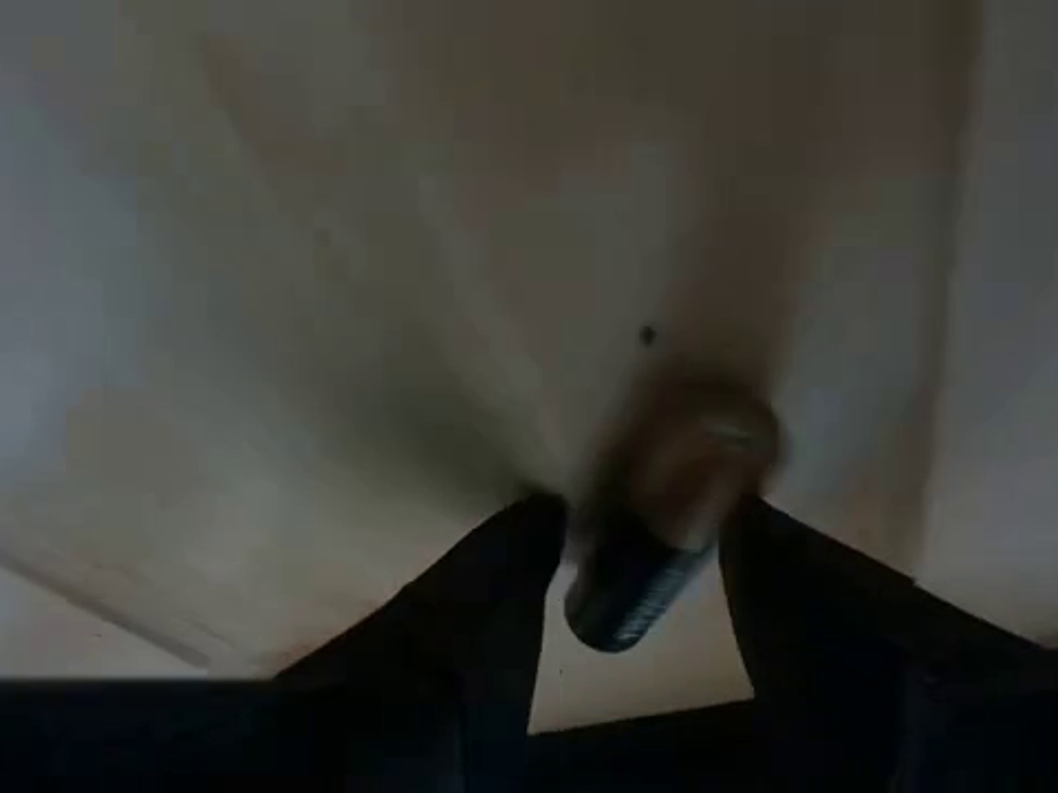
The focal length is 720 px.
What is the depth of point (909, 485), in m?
0.102
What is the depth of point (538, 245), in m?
0.068
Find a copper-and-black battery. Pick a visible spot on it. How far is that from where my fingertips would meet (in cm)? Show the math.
Where the fingertips would meet: at (630, 527), depth ≈ 11.0 cm
Copper-and-black battery: at (699, 452), depth ≈ 8.9 cm
Ahead = object depth − fingertip depth = 8.9 − 11.0 = -2.1 cm
Right of the fingertips ≈ 0.7 cm
Down from the fingertips ≈ -1.3 cm
Straight-line distance = √(ahead² + right² + down²) = √((-2.1)² + 0.7² + (-1.3)²) = 2.6 cm
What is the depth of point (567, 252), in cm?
6.8
